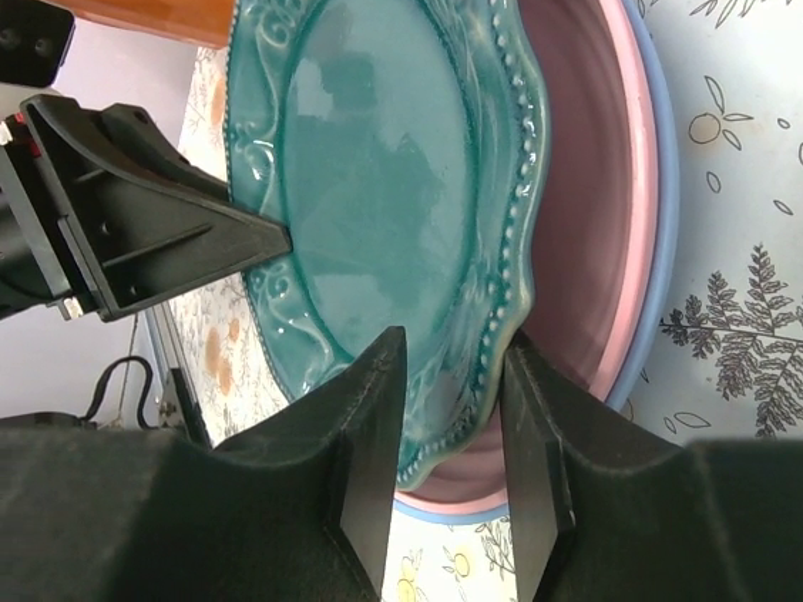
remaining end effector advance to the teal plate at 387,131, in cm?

Along the tool axis, the teal plate at 387,131 sits beyond the tool tip by 7.8 cm.

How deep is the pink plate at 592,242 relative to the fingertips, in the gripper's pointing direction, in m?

Depth-wise, along the approach, the pink plate at 592,242 lies in front of the fingers by 0.020 m.

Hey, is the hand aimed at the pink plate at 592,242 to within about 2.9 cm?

No.

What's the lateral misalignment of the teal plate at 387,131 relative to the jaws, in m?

The arm's lateral step to align the jaws with the teal plate at 387,131 is 0.022 m left.

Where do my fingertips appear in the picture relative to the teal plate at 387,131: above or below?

The fingertips appear below the teal plate at 387,131 in the picture.

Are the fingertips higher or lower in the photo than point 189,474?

In the photo, the fingertips appear higher than point 189,474.

